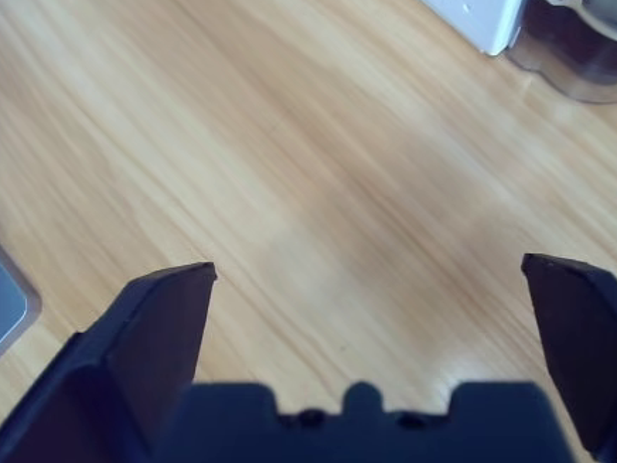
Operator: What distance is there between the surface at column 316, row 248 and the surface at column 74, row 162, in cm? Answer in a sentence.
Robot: The surface at column 74, row 162 lies at a distance from the surface at column 316, row 248 of about 15.3 cm.
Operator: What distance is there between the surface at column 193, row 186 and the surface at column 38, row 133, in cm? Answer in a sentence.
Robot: The surface at column 38, row 133 lies at a distance from the surface at column 193, row 186 of about 10.5 cm.
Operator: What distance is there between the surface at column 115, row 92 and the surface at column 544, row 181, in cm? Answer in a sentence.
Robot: The surface at column 544, row 181 lies at a distance from the surface at column 115, row 92 of about 24.5 cm.
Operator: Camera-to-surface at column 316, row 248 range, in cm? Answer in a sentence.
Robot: The range from the camera to the surface at column 316, row 248 is 22.5 cm.
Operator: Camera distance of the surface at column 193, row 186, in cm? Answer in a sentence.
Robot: The estimated depth of the surface at column 193, row 186 from the camera is 24.9 cm.
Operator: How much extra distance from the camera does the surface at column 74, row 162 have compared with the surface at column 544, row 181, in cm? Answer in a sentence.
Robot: The front-to-back separation from the surface at column 544, row 181 back to the surface at column 74, row 162 is 6.5 cm.
